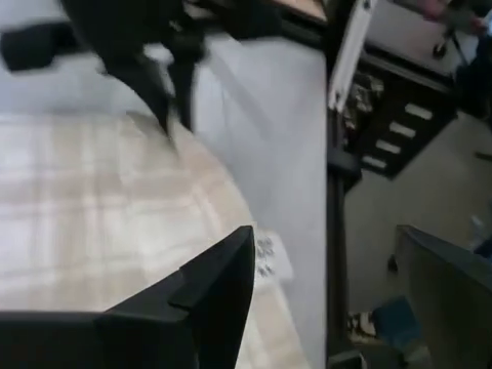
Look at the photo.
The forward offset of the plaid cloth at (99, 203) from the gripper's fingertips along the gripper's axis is 12.6 cm.
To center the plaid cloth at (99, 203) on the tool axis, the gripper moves 15.2 cm to the left and 3.8 cm down.
